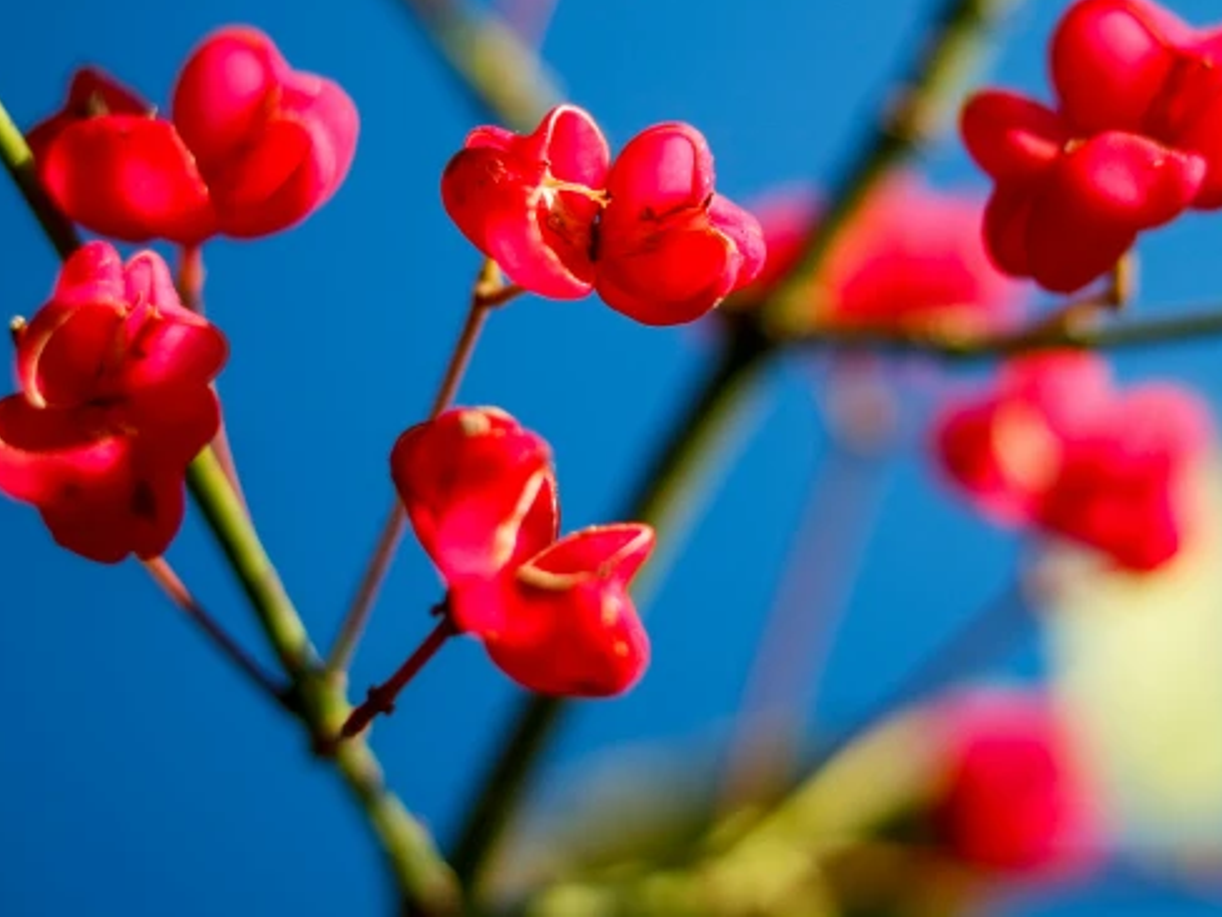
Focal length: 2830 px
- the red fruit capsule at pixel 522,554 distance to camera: 11.4 centimeters.
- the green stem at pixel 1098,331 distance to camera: 14.7 centimeters.
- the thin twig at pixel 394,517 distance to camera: 12.0 centimeters.
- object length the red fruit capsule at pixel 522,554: 1.3 centimeters.
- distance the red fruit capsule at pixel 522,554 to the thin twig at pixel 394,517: 0.8 centimeters.
